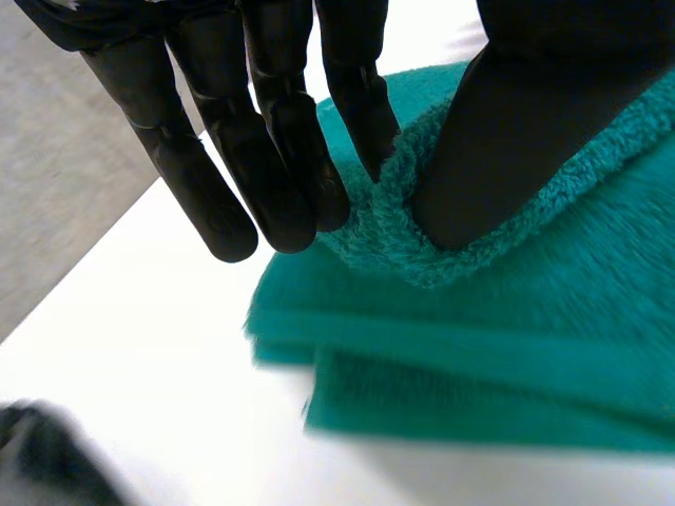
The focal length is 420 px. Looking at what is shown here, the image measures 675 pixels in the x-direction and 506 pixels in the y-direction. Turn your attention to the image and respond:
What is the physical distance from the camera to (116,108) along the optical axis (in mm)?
528

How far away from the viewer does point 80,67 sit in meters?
0.494

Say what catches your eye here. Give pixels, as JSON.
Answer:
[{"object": "towel", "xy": [528, 349]}]
